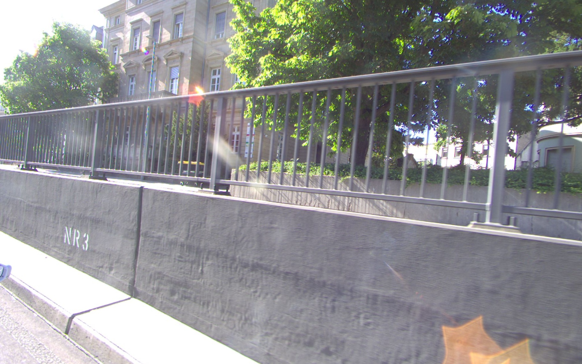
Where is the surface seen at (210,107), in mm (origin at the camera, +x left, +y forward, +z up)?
(847, 3099, 827)

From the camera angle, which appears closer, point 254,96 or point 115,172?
point 254,96

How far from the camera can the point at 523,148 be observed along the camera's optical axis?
48.2 meters

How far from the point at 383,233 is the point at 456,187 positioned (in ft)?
7.31

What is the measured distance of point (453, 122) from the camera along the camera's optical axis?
1.97 metres

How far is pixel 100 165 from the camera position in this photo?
4168 mm

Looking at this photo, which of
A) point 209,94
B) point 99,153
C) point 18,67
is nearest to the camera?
point 209,94

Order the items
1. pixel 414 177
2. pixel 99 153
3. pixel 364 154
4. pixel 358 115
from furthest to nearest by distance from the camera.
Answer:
pixel 364 154 > pixel 414 177 > pixel 99 153 > pixel 358 115

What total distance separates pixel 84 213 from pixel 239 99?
7.89ft

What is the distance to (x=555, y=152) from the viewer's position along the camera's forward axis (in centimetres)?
2138

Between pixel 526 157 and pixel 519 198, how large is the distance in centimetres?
5395

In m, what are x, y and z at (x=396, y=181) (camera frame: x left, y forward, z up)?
(-2.60, 7.43, 0.21)

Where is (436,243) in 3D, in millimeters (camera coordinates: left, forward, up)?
(-2511, 5220, -901)

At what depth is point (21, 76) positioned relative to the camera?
25.7 m

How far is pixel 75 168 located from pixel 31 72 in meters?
26.6

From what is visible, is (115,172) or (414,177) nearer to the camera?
(115,172)

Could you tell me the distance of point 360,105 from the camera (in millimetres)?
2300

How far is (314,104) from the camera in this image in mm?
2491

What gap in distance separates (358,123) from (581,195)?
6.04m

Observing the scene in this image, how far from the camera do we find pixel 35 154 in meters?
5.27

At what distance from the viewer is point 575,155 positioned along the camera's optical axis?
20.1m

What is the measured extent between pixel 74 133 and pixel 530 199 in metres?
5.58

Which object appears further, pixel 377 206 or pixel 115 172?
pixel 377 206
